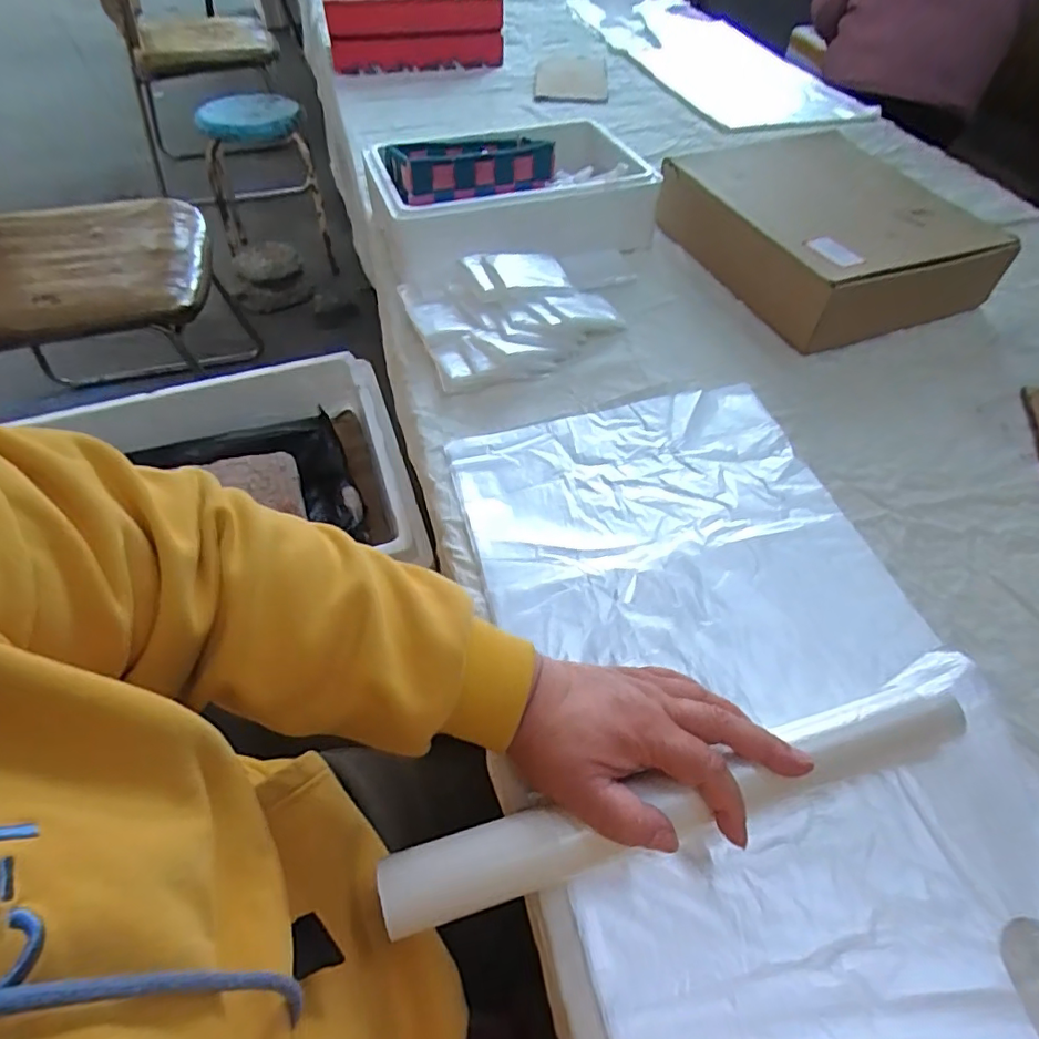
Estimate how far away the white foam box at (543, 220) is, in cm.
76.6
